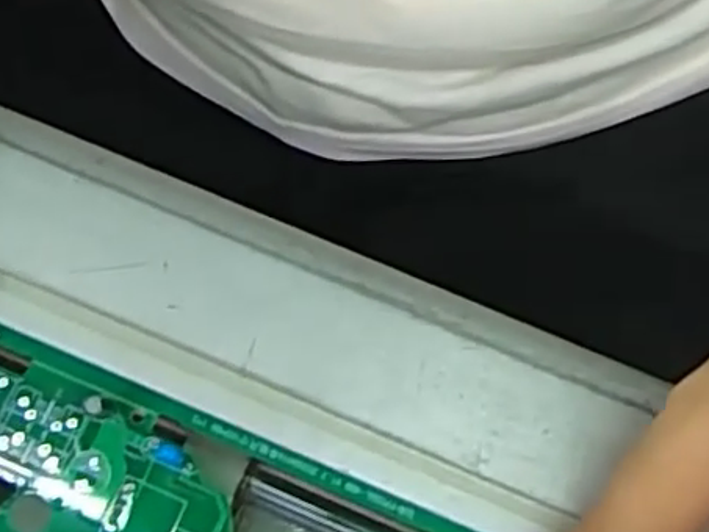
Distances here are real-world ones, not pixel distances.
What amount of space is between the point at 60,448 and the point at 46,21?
1.226 ft

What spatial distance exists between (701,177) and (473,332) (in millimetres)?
255

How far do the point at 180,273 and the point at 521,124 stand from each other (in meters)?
0.179

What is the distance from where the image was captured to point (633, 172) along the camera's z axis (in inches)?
17.30

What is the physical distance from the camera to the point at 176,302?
0.707 ft

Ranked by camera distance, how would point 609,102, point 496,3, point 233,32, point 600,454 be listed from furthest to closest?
point 609,102
point 233,32
point 496,3
point 600,454

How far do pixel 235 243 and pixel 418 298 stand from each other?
1.80 inches

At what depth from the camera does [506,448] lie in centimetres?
20.9

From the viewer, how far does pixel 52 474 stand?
21.7 cm

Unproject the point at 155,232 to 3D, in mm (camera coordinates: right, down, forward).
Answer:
(-48, -8, 221)

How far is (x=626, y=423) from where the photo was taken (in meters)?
0.209

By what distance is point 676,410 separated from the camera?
0.174 m

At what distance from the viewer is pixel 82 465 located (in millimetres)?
218

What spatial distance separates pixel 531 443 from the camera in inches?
8.23

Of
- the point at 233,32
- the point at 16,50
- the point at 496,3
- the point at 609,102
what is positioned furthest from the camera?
the point at 16,50

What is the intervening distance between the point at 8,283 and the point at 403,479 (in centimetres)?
10.4

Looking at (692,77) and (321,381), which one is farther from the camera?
(692,77)

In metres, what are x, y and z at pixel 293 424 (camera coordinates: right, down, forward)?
(-0.014, 0.037, 0.214)

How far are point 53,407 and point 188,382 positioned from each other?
34mm

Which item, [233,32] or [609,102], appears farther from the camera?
[609,102]

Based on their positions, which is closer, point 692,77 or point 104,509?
point 104,509

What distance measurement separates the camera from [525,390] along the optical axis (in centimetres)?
21.1

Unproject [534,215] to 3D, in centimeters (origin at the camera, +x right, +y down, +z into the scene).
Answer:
(8.9, -2.5, 45.2)
